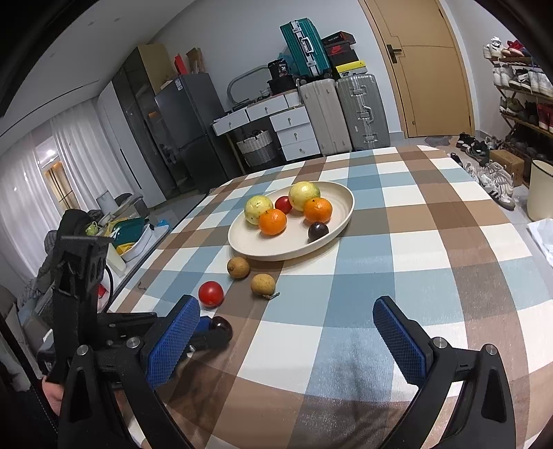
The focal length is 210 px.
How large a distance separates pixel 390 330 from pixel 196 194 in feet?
9.433

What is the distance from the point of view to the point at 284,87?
155.1cm

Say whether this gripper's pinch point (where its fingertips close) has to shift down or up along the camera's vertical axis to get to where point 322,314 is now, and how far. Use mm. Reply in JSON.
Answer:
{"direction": "down", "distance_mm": 35}

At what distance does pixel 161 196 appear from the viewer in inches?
114.58

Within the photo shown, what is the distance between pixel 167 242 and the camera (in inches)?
18.31

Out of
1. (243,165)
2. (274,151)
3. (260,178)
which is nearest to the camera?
(260,178)

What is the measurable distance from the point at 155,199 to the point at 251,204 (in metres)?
3.436

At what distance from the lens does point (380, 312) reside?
4.00 inches

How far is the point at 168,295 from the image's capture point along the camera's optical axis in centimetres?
29.3

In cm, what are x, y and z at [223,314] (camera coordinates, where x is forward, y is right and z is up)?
(23.0, -7.5, -8.8)

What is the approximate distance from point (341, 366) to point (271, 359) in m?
0.062

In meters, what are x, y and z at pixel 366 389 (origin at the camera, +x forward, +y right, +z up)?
(0.121, 0.059, -0.112)

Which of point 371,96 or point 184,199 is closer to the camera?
point 371,96

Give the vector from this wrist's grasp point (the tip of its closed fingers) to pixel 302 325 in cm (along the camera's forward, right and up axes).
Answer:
(5.9, 1.3, -4.5)

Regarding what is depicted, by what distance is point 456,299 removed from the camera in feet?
0.471

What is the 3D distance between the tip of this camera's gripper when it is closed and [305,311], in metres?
0.081

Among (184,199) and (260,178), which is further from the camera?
(184,199)

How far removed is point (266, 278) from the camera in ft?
0.739

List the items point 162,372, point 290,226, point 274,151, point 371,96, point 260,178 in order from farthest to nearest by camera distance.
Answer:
1. point 274,151
2. point 371,96
3. point 260,178
4. point 290,226
5. point 162,372

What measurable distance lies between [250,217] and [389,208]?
8.47 inches

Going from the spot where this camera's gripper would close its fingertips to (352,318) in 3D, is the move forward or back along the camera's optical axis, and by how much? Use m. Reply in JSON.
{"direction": "forward", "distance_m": 0.048}

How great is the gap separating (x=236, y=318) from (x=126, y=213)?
4.672ft

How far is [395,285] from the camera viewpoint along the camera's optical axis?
18.6 cm

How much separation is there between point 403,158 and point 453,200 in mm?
216

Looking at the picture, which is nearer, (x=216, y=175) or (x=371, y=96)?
(x=371, y=96)

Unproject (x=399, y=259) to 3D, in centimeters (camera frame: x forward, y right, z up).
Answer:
(20.9, 12.3, -2.2)

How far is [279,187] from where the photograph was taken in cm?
49.1
